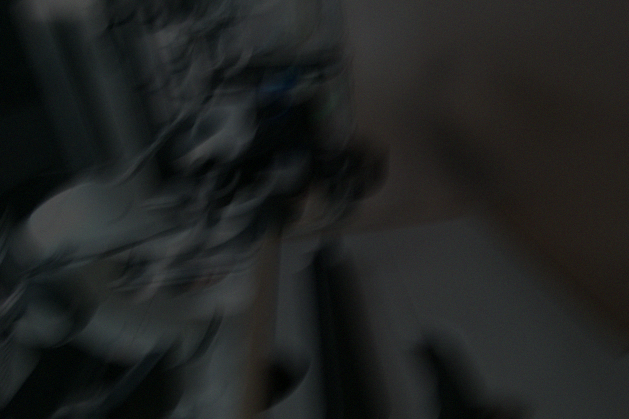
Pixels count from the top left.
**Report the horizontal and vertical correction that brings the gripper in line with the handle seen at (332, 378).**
1.0 cm right, then 1.9 cm down

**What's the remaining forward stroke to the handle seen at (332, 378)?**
1.9 cm

